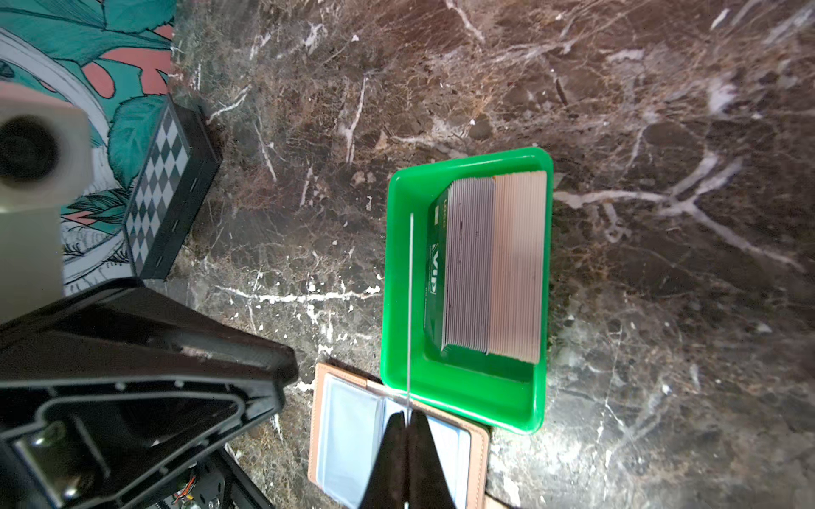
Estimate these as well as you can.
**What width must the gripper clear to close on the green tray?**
94 mm

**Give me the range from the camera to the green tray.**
172 mm

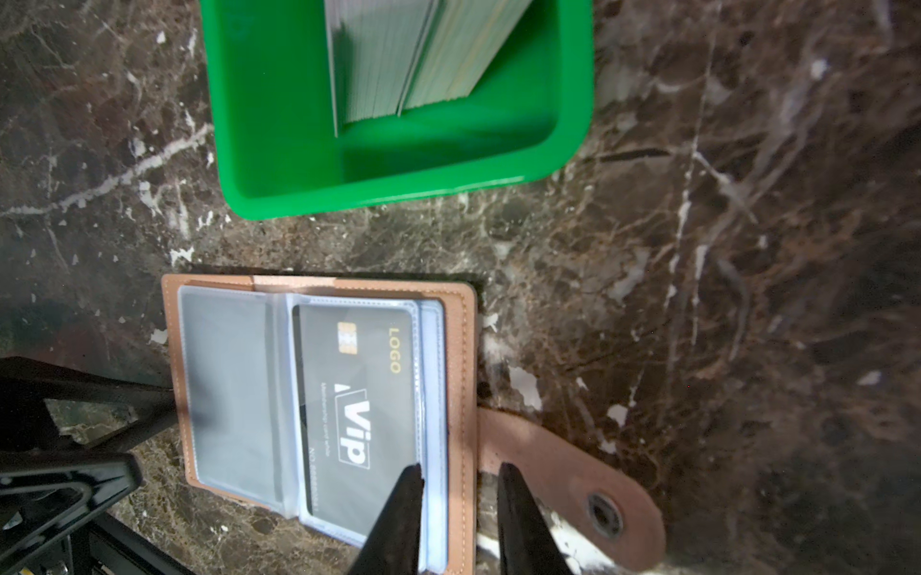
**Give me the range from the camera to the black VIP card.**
118 mm

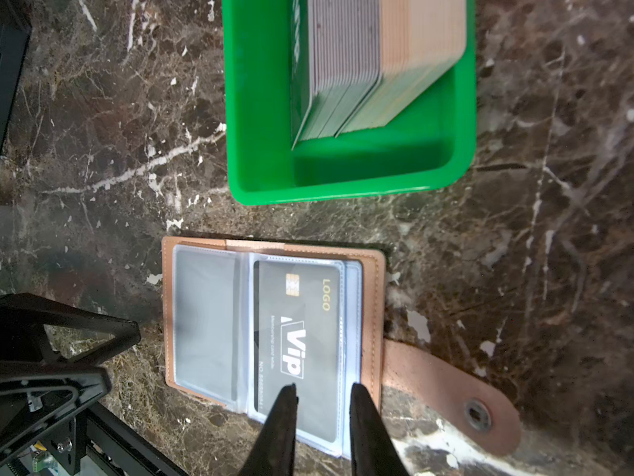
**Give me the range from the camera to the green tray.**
122 mm

